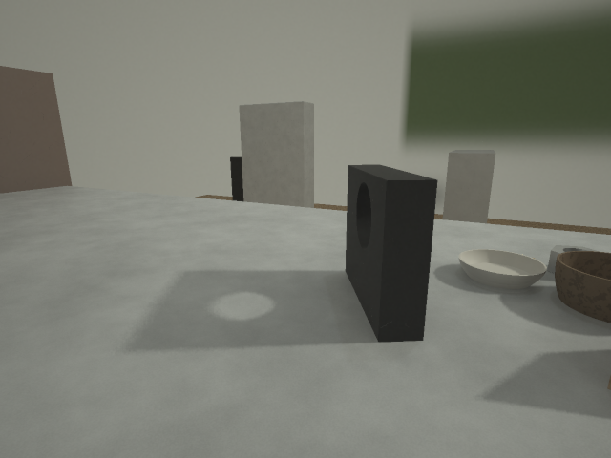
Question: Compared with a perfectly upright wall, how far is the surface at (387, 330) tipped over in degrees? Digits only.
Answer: 0

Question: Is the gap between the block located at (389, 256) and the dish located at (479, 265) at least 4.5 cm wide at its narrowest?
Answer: yes

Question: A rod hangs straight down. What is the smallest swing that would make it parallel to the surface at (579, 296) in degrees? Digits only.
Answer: 11

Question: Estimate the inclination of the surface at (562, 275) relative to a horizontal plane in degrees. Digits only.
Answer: 86

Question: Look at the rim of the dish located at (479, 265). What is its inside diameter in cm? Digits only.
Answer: 6.5

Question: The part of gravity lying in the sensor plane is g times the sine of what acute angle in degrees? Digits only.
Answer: 76

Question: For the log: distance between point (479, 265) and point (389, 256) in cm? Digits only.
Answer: 17.5

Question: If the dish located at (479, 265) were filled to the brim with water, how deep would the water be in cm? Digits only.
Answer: 1.2

